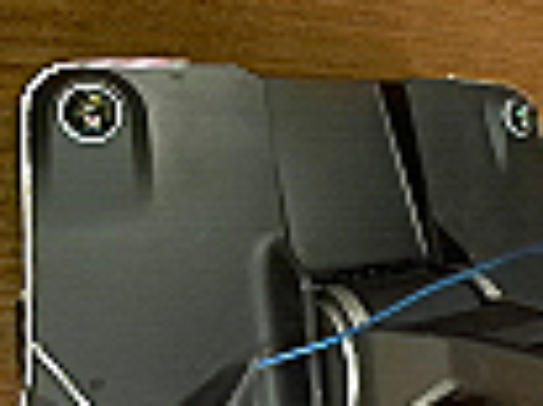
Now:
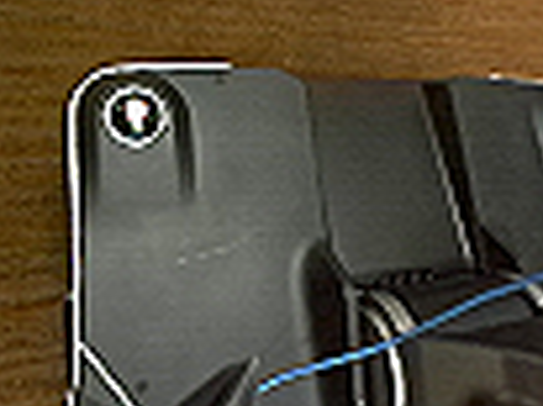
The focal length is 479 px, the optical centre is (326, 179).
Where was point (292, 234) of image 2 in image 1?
[250, 230]
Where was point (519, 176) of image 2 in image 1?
[472, 173]
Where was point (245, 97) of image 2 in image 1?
[203, 94]
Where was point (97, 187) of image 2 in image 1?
[50, 183]
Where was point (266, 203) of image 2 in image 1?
[224, 199]
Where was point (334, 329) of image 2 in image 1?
[293, 324]
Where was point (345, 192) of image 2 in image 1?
[304, 188]
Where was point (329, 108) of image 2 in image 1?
[289, 105]
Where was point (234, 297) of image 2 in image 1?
[192, 294]
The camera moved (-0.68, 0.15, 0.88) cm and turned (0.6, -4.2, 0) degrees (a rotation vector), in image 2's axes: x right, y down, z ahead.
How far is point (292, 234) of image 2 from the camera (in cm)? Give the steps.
Same point in image 1: (250, 230)
Lens distortion: small
Corrected for the turn = (250, 230) rotated by (-0.6, 4.2, 0) degrees = (286, 235)
Parallax in x = 286 − 292 = -6 px, too small to triangulate
Depth by eye ≈ 46.2 cm
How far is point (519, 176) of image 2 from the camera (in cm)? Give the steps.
Same point in image 1: (472, 173)
Lens distortion: small
Corrected for the turn = (472, 173) rotated by (-0.6, 4.2, 0) degrees = (511, 178)
Parallax in x = 511 − 519 = -8 px, too small to triangulate
Depth by eye ≈ 59.0 cm
